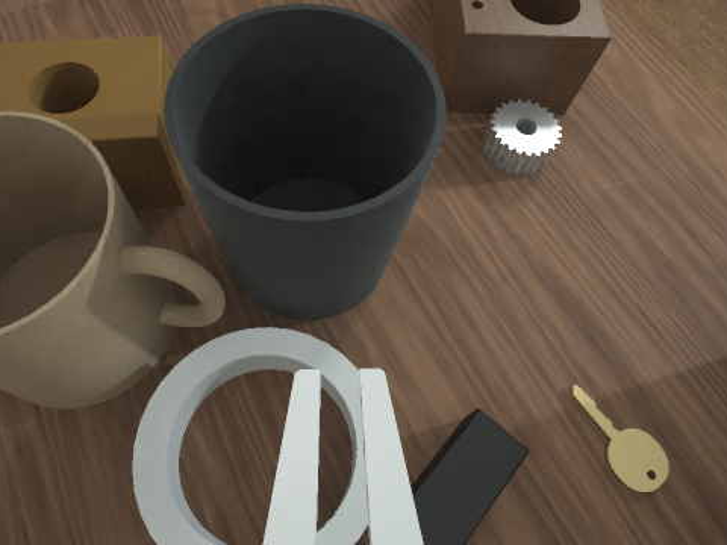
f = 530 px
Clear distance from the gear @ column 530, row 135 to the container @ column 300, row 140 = 0.072 m
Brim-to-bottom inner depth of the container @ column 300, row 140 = 0.101 m
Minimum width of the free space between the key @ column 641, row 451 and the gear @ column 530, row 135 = 0.119 m
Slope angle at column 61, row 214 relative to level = 90°
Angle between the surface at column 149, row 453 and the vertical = 90°
